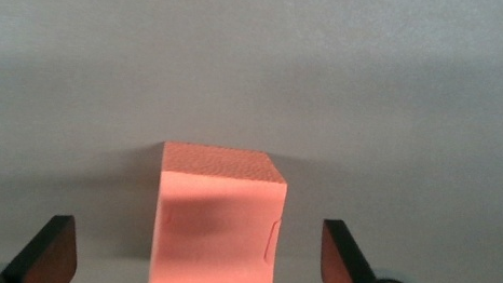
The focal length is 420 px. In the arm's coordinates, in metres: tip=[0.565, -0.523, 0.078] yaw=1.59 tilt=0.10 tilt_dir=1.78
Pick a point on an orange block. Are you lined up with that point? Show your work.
Orange block: at (220, 201)
Going straight down, the gripper lands at: (197, 220)
Gap right in the image ≈ 0.011 m
Gap up in the image ≈ 0.009 m
Image right, in the arm's axes = (cos(yaw), sin(yaw)) = (cos(1.59), sin(1.59)) = (-0.019, 1.000)
Image up, in the arm's axes = (-sin(yaw), cos(yaw)) = (-1.000, -0.019)
Move = gap right × image right + gap up × image up = 0.011 × (-0.019, 1.000) + 0.009 × (-1.000, -0.019) = (-0.009, 0.011) m
New position = tip + move = (0.565, -0.523) + (-0.009, 0.011) = (0.556, -0.512) m
Length of the move = √((-0.009)² + 0.011²) = 0.014 m
Lined up (within 0.02 m)? 0.014 < 0.02, so yes
